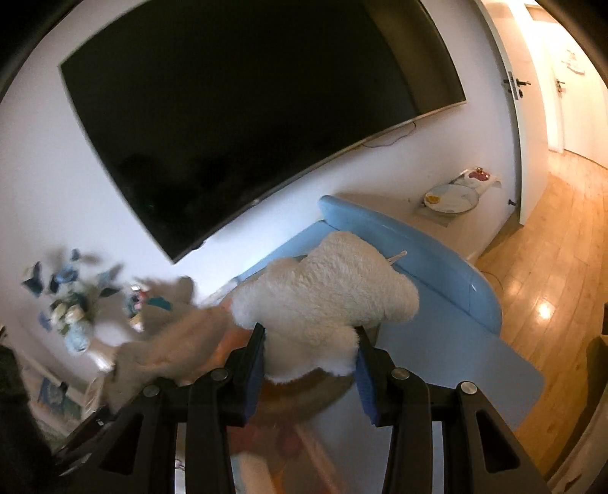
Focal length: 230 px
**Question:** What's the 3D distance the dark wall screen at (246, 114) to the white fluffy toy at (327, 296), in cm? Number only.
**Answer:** 36.9

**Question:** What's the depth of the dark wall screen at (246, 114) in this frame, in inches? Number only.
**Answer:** 12.8

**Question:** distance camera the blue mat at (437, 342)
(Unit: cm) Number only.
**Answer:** 25.0

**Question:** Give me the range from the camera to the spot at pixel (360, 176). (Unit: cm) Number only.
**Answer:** 58.1

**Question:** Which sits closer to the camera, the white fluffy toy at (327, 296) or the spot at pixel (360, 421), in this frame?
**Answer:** white fluffy toy at (327, 296)

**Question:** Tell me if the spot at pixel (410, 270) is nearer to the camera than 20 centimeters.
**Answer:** No.

